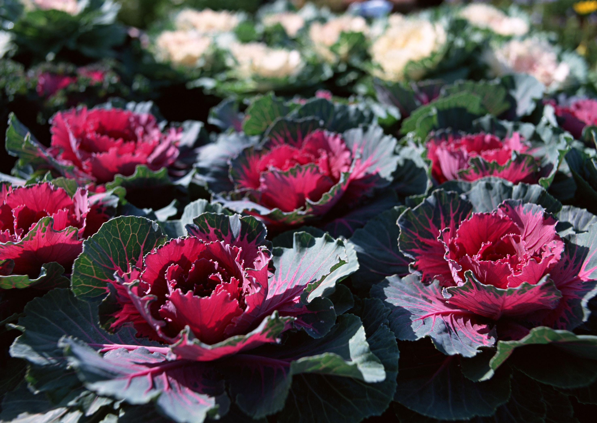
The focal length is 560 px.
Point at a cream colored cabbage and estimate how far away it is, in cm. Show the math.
Location: (528, 61)
Opposite edges: (485, 52), (569, 69)
Size in the image = √((569 - 485)² + (69 - 52)²) = 86 px
True size ≈ 16.1 cm
Depth = focal length × true size / size in the image = 560 × 16.1 / 86 = 104.8 cm
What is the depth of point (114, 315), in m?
0.477
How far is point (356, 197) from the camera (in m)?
0.656
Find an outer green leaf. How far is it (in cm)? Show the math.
Location: (60, 324)
Opposite edges: (19, 328), (156, 342)
Size in the image = √((156 - 19)² + (342 - 328)²) = 138 px
True size ≈ 12.0 cm
Depth = focal length × true size / size in the image = 560 × 12.0 / 138 = 48.7 cm
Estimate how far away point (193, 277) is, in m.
0.490
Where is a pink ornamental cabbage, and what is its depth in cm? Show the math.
Location: (219, 290)
Opposite edges: (113, 313), (342, 254)
Size in the image = √((342 - 113)² + (313 - 254)²) = 236 px
True size ≈ 20.2 cm
Depth = focal length × true size / size in the image = 560 × 20.2 / 236 = 47.9 cm
